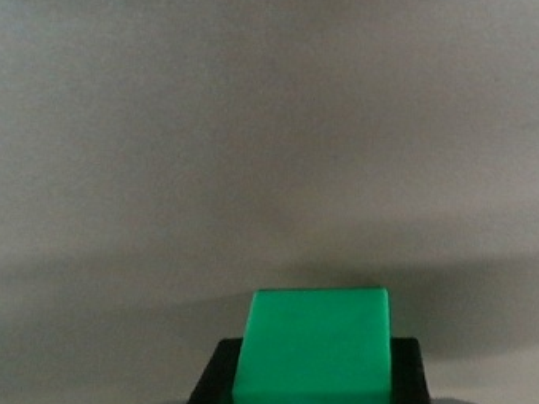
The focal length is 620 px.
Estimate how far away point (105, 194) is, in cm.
15.2
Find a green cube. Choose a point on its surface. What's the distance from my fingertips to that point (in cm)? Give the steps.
Where the fingertips would meet: at (318, 371), depth ≈ 16.4 cm
Green cube: at (317, 393), depth ≈ 13.0 cm
Forward = object depth − fingertip depth = 13.0 − 16.4 = -3.4 cm
Right of the fingertips ≈ 0.2 cm
Down from the fingertips ≈ -0.8 cm
Distance = √(forward² + right² + down²) = √((-3.4)² + 0.2² + (-0.8)²) = 3.5 cm
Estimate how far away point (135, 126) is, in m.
0.14
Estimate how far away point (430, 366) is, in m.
0.17
